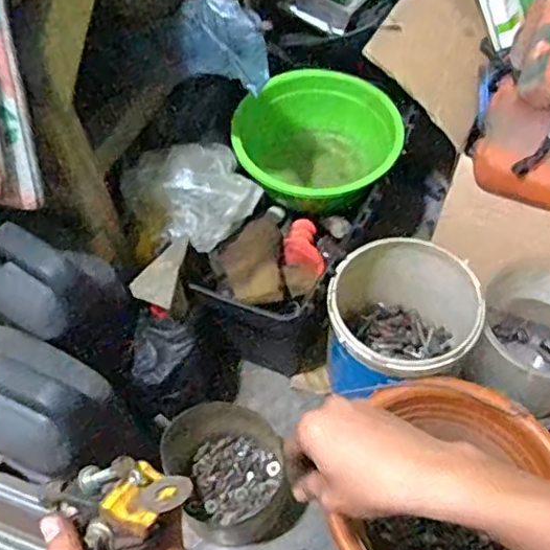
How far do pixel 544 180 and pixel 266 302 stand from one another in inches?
15.74

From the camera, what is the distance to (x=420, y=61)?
2.903ft

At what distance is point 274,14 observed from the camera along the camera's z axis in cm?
91.8

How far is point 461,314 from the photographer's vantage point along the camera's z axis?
0.842m

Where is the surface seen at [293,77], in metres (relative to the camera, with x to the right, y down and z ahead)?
(0.026, -0.264, 0.898)

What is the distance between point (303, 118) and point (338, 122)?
4.8cm

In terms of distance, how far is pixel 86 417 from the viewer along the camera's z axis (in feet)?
1.943

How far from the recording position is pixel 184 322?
2.463 feet

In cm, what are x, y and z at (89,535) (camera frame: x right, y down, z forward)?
(-9.4, 13.2, 31.7)

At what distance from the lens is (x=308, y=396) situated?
86.9 centimetres

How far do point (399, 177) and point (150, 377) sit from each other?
20.63 inches

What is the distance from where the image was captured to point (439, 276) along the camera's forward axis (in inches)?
32.55

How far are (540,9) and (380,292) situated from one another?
1.437 ft

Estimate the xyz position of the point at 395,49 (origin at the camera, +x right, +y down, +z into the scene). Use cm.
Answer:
(16.2, -29.6, 87.7)

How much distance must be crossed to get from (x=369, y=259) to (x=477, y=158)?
202 mm

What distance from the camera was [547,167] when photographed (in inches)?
32.54

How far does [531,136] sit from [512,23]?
194 millimetres

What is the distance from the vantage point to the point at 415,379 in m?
0.710
